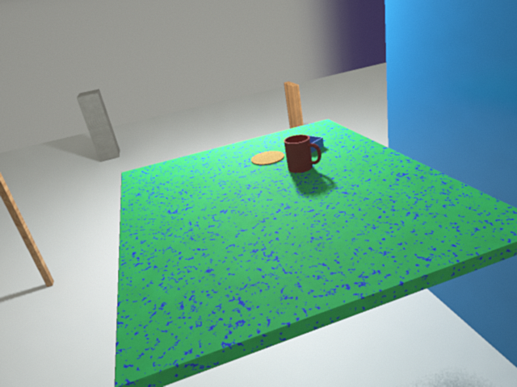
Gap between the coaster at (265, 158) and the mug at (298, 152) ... 0.06 meters
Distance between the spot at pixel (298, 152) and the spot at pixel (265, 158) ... 0.18 meters
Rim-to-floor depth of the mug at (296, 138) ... 0.08 meters
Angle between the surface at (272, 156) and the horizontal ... 0°
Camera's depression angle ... 26°
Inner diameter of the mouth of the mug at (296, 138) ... 0.06 meters
